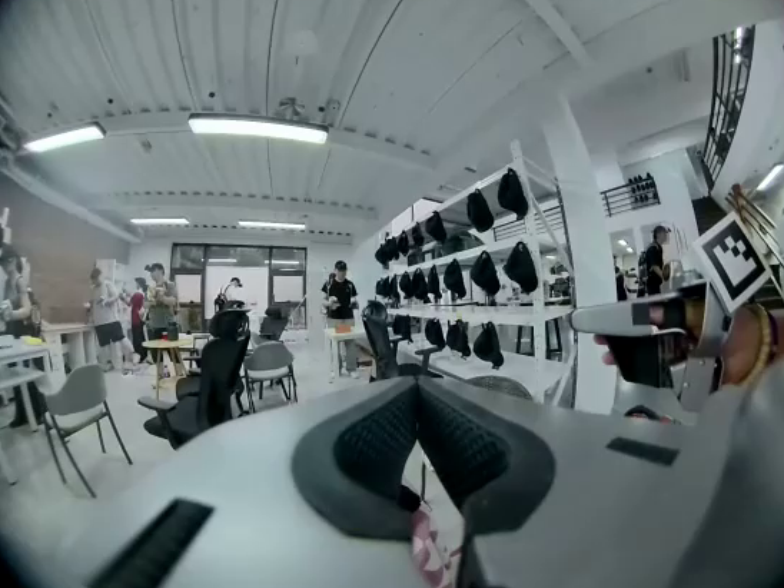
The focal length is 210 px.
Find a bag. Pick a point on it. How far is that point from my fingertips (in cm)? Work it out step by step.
Where the fingertips would meet: pixel (426, 372), depth ≈ 11.0 cm
Bag: pixel (520, 266), depth ≈ 98.2 cm
Forward = object depth - fingertip depth = 98.2 - 11.0 = 87.2 cm
Right of the fingertips ≈ 51.6 cm
Down from the fingertips ≈ -8.4 cm
Straight-line distance = sqrt(forward^2 + right^2 + down^2) = sqrt(87.2^2 + 51.6^2 + (-8.4)^2) = 101.7 cm
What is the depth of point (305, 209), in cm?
354.7
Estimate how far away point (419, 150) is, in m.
2.433
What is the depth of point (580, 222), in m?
1.156
